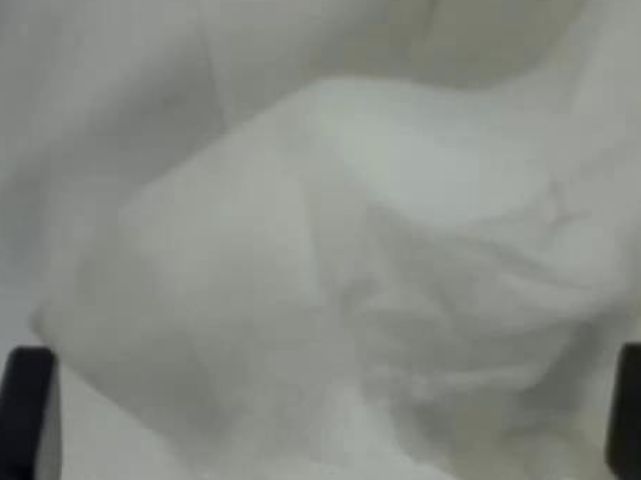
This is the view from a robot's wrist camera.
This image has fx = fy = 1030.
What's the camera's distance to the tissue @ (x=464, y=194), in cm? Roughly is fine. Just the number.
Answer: 16
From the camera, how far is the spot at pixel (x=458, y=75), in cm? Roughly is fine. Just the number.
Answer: 16
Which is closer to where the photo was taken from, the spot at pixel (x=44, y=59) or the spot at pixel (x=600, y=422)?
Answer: spot at pixel (x=44, y=59)
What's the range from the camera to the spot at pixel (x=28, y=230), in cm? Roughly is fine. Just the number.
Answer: 16
